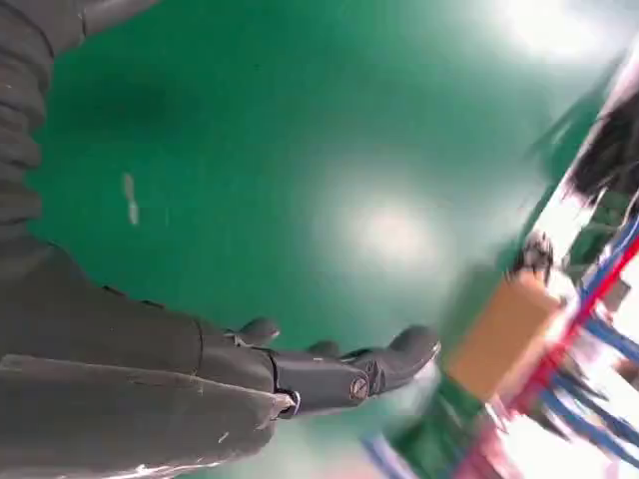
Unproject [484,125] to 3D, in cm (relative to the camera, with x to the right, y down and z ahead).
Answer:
(17.0, -11.8, 43.9)

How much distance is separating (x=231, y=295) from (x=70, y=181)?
0.143 meters

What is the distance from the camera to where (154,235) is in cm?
23.7

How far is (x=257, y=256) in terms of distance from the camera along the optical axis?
307mm

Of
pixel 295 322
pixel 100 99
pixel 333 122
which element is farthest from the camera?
pixel 295 322

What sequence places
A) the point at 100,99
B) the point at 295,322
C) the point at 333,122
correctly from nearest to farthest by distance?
the point at 100,99 < the point at 333,122 < the point at 295,322

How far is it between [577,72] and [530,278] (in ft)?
1.431

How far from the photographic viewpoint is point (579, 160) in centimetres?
77.1

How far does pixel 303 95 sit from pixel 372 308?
29.3cm

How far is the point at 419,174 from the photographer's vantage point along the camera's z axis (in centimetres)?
40.1

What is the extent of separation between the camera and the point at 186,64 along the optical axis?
19.8 cm

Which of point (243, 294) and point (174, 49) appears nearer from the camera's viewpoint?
point (174, 49)

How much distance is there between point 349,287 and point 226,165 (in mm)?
218

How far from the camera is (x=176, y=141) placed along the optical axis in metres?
0.215

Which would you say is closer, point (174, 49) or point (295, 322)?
point (174, 49)

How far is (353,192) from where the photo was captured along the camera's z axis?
13.53 inches

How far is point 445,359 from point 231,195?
0.705m

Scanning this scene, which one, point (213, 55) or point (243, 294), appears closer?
point (213, 55)

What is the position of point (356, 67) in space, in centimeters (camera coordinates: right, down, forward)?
(2.4, -10.9, 27.2)

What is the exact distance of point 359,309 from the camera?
468 millimetres

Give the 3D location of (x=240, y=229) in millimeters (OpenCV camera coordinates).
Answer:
(-51, -7, 280)

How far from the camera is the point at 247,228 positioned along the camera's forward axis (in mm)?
283

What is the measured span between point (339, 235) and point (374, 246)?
0.215 feet
